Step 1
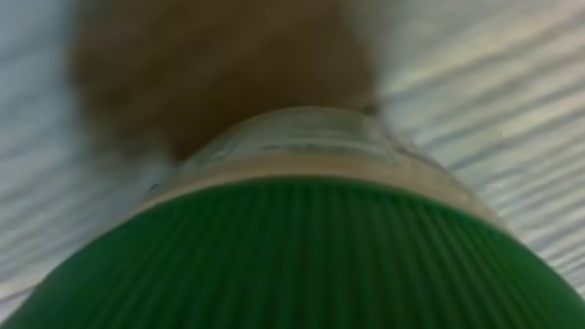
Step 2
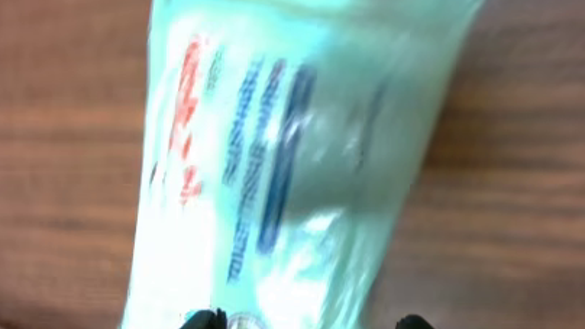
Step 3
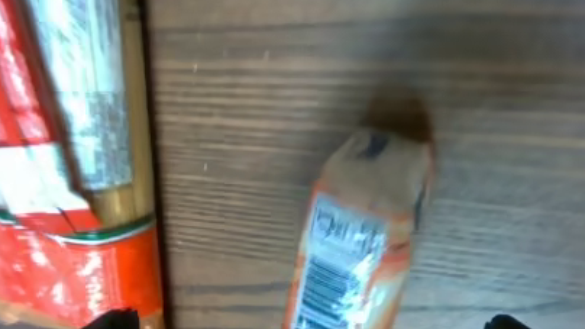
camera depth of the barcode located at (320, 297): 115mm.
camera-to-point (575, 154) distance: 133mm.
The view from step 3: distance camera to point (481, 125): 140mm.
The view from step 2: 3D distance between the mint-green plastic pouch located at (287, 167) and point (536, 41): 73mm.
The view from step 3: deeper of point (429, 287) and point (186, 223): Point (186, 223).
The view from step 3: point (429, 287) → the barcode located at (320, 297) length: 64mm.
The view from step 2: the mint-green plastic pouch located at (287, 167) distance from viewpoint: 113mm.
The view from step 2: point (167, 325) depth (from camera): 135mm.
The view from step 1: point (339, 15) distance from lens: 107mm.
